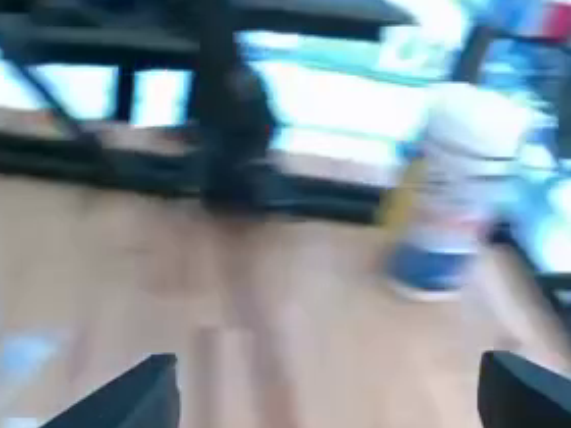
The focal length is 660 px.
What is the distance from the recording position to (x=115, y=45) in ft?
3.35

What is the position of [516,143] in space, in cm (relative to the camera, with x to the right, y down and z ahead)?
(21.9, -6.6, 63.2)

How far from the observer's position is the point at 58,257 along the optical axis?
64.5 centimetres

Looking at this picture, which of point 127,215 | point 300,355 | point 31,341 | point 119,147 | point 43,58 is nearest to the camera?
point 31,341

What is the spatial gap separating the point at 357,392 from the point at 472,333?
0.18 metres

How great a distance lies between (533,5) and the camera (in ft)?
7.50

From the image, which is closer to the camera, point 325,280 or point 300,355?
point 300,355

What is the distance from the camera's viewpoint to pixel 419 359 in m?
0.63

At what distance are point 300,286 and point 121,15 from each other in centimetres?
62.2

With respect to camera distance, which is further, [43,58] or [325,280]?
[43,58]

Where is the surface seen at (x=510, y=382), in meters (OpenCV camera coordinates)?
(0.032, 0.024, 0.092)

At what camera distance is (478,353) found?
25.99 inches

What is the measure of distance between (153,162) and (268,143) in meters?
0.15

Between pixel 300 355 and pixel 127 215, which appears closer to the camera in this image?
pixel 300 355

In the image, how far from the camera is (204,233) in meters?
0.74

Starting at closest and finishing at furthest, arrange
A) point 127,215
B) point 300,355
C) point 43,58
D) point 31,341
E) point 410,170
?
point 31,341 < point 300,355 < point 410,170 < point 127,215 < point 43,58

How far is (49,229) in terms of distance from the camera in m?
0.68

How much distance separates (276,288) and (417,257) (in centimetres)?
15.0

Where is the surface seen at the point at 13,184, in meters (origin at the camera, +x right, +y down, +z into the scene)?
(-0.307, -0.033, 0.739)

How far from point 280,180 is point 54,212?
0.28 meters

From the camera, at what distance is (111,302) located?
60.7 cm

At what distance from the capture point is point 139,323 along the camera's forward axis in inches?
23.28

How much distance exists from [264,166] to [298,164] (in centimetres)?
12.2
